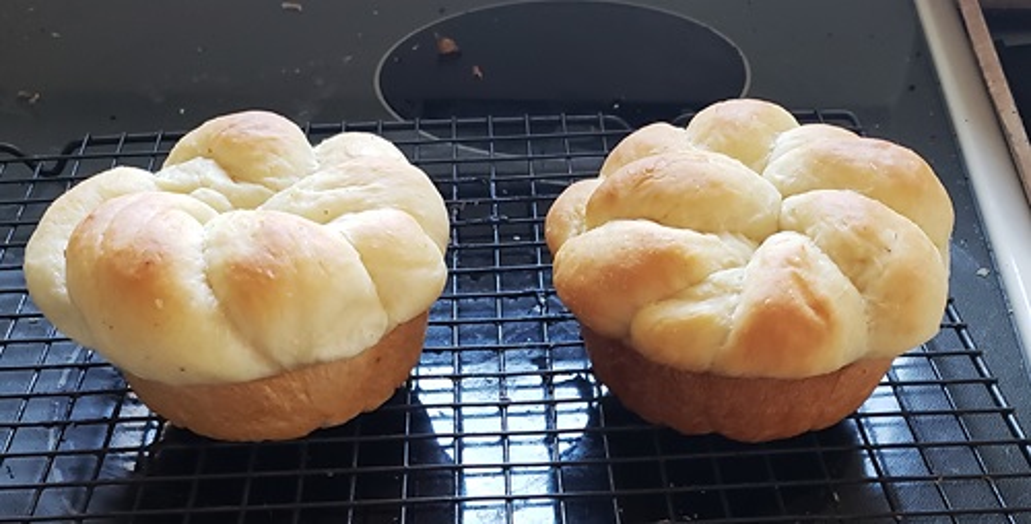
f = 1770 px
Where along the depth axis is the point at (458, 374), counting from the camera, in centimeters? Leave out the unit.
59.8
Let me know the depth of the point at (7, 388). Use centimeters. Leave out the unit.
60.2
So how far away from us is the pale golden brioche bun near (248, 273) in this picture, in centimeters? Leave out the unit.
53.0
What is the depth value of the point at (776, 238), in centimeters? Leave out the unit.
55.2
